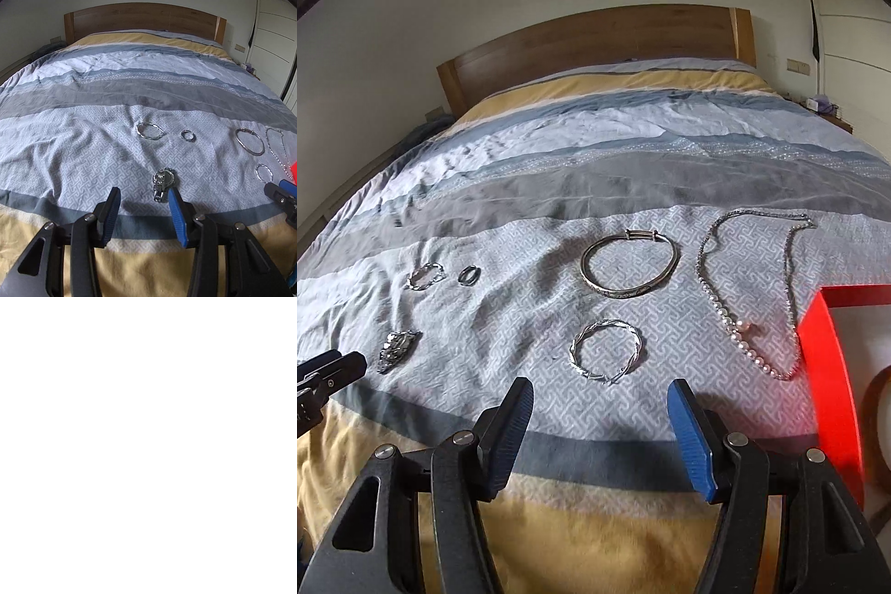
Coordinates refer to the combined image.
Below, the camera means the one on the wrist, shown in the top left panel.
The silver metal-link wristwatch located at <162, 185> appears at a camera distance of 14.8cm.
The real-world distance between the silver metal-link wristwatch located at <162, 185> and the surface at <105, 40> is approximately 124.4cm.
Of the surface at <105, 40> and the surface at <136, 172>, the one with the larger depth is the surface at <105, 40>.
